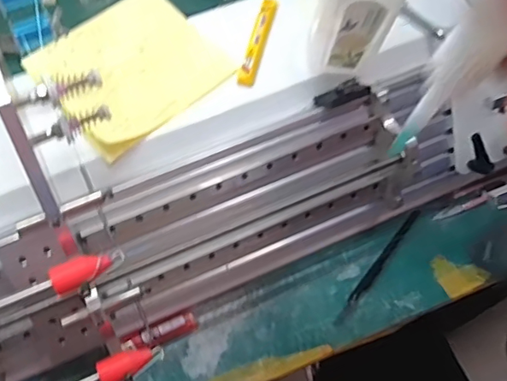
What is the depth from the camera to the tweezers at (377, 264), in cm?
52.4
